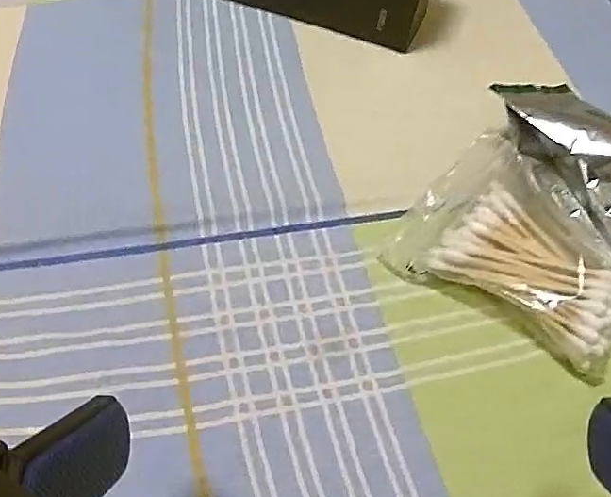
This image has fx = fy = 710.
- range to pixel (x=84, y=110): 30.2 cm
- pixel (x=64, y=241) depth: 26.0 cm
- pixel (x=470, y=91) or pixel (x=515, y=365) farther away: Pixel (x=470, y=91)
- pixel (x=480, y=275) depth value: 24.9 cm
